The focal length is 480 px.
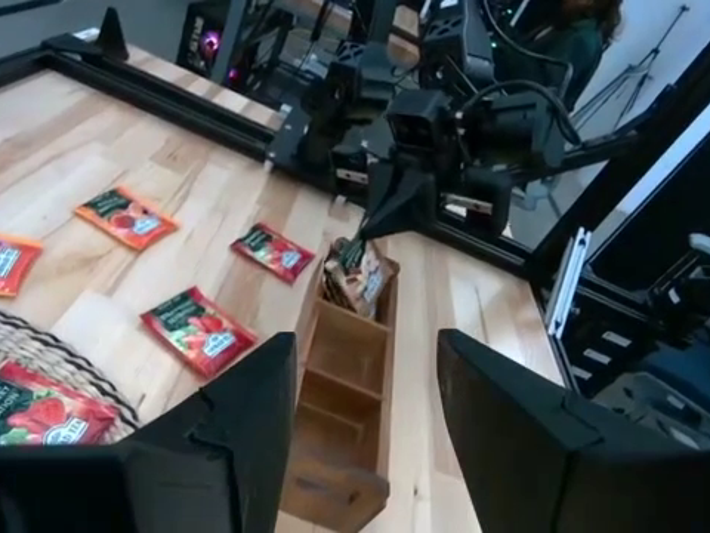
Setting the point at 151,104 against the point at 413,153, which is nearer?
the point at 413,153

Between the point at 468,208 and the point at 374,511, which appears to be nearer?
the point at 374,511

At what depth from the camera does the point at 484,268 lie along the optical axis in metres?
0.694

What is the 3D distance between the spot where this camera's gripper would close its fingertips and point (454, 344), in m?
0.021

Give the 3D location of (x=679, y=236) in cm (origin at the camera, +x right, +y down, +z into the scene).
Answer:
(162.8, -15.2, 248.8)

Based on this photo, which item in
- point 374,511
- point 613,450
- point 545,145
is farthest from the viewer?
point 545,145

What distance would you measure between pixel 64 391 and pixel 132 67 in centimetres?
52.4

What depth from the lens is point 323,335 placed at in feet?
1.376

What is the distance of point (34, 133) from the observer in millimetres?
484

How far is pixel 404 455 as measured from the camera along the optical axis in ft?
1.274

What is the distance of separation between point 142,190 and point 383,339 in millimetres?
299

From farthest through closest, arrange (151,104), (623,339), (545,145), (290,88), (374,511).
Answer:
1. (290,88)
2. (623,339)
3. (151,104)
4. (545,145)
5. (374,511)

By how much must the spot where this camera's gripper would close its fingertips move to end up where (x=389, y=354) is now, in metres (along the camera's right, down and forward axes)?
(0.024, 0.052, 0.287)

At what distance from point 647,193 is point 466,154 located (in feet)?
9.038

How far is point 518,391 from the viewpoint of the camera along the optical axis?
7.5cm

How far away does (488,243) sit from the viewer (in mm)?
724

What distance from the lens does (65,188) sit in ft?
1.457

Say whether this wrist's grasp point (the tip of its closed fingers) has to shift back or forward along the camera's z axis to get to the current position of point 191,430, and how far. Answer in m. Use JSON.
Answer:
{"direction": "back", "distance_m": 0.048}

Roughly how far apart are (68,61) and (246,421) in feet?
2.292

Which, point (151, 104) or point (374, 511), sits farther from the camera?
point (151, 104)

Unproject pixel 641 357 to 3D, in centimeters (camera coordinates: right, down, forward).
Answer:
(43.9, 14.0, 75.6)

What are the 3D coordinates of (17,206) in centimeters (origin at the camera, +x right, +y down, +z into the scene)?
(-29.6, -5.3, 39.9)

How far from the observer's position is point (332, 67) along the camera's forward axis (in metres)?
0.580

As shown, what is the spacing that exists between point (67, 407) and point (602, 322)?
0.704 meters

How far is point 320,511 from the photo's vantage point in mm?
296

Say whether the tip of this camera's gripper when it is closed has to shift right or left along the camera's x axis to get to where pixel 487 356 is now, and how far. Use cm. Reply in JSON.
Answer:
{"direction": "right", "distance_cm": 2.1}

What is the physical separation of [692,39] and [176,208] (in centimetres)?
323.5
